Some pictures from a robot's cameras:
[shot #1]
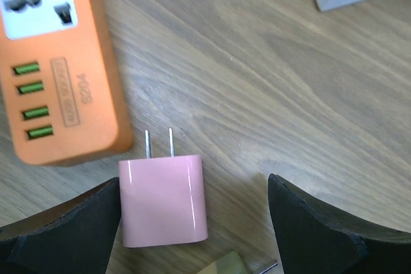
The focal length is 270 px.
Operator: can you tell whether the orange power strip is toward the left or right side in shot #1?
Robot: left
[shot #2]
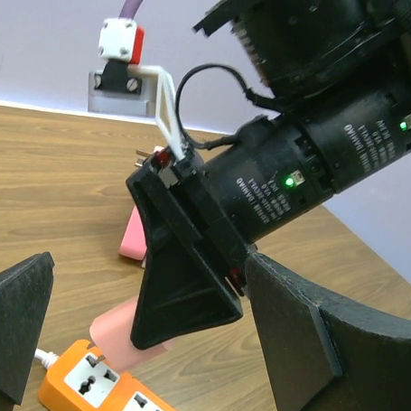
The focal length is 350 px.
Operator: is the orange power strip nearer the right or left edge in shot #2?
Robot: left
